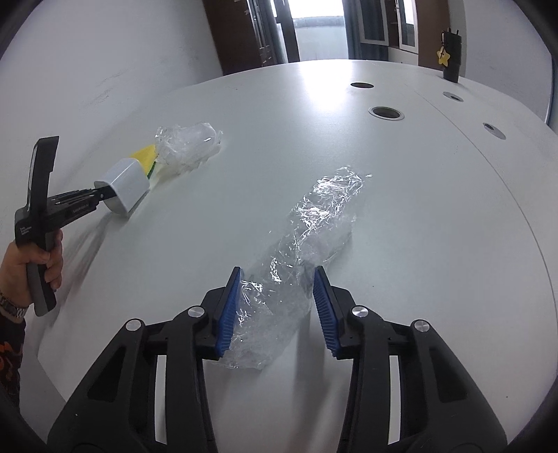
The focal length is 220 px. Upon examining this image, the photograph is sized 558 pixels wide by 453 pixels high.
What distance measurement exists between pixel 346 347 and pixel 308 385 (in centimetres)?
6.6

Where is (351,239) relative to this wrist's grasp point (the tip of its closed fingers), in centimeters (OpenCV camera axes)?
(5.7, -2.2, 3.4)

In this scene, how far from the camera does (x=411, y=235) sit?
15.3 cm

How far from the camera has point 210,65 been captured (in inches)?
63.11

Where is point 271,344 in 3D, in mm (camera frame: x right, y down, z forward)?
(-4, 75, 114)

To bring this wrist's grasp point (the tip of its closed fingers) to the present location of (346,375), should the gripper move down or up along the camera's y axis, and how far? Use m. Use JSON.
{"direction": "down", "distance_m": 0.057}

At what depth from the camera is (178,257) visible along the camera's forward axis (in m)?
0.18

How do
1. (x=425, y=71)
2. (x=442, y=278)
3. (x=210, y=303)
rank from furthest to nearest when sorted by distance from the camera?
(x=425, y=71) > (x=442, y=278) > (x=210, y=303)

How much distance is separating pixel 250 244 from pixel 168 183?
175 mm

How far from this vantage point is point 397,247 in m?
0.15

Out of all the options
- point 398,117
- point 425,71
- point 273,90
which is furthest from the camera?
point 425,71

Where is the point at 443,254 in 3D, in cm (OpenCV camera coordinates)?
(13.4, 2.7, 13.4)

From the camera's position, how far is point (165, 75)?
105.6cm

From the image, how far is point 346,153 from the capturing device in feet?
0.78

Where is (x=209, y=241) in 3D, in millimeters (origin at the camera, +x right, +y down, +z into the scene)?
(-62, 19, 188)

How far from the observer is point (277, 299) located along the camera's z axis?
0.12 metres

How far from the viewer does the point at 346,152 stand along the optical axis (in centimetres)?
23.9

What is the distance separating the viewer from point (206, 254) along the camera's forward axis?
0.589ft

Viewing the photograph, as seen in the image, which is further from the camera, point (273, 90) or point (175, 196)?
point (273, 90)

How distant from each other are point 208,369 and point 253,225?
0.13m

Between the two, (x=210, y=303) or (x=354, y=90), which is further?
(x=354, y=90)

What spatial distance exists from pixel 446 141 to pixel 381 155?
0.13m

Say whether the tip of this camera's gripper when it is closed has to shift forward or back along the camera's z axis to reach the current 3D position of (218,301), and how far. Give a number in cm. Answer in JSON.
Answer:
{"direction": "back", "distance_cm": 4.2}

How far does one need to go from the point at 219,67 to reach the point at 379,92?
2128 mm

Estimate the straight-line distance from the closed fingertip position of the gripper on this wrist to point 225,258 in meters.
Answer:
0.06

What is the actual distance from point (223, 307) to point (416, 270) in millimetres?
136
